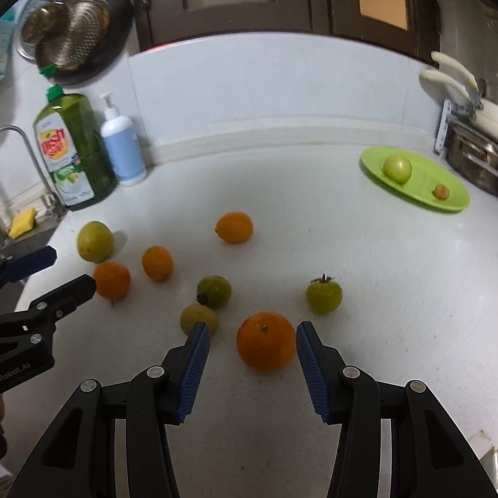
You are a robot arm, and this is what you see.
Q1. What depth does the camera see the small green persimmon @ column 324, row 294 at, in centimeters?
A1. 17.5 cm.

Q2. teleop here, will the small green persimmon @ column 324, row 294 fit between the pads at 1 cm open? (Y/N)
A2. N.

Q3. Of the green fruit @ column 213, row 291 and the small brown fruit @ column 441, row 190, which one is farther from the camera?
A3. The small brown fruit.

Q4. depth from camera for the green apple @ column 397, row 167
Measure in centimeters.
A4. 29.7 cm.

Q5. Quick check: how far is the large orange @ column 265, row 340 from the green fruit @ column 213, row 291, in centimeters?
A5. 6.3 cm.

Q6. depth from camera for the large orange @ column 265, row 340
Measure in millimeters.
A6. 143 mm.

